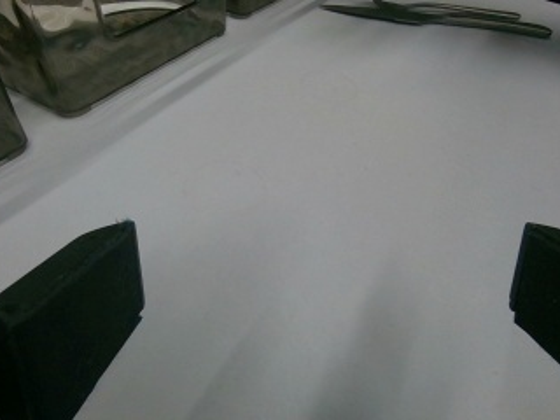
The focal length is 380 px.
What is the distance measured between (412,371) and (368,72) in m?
0.218

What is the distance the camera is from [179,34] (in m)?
0.251

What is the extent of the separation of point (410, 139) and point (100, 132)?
179 mm

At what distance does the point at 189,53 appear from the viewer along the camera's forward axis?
270 millimetres

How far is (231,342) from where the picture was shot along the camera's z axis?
13.9 centimetres

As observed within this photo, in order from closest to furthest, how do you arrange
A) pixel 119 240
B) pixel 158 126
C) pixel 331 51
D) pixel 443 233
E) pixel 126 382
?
pixel 119 240 → pixel 126 382 → pixel 443 233 → pixel 158 126 → pixel 331 51

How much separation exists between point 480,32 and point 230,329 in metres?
0.374

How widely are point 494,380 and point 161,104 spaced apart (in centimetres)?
21.7

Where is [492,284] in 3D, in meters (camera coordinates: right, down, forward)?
(0.096, 0.034, 0.168)

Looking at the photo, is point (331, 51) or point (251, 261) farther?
point (331, 51)

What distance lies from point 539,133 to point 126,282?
28.4 cm

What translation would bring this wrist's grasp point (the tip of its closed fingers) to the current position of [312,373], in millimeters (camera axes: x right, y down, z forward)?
(-2, 51, 21)

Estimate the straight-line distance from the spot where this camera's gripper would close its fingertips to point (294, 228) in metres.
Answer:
0.064

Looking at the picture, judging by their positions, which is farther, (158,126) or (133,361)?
(158,126)

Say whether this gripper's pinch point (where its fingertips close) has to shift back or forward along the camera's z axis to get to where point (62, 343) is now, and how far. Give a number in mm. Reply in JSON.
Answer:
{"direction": "back", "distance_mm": 48}

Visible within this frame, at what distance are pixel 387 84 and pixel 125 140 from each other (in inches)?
7.21

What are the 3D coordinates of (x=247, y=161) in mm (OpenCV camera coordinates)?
(-17, -26, 203)

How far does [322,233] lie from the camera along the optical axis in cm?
17.7

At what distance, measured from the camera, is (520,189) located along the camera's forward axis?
0.214 metres

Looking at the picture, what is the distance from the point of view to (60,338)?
0.065 meters

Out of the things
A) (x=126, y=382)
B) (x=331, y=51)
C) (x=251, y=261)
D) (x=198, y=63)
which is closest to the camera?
(x=126, y=382)

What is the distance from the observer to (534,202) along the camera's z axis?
0.208 m

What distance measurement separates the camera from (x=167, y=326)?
140 mm

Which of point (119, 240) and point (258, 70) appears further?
point (258, 70)

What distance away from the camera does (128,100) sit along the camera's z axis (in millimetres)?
226

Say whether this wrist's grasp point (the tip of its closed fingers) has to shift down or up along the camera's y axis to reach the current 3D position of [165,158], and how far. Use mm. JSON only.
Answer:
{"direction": "up", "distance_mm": 34}

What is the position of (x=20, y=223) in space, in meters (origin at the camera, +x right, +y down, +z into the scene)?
(-0.110, 0.006, 0.163)
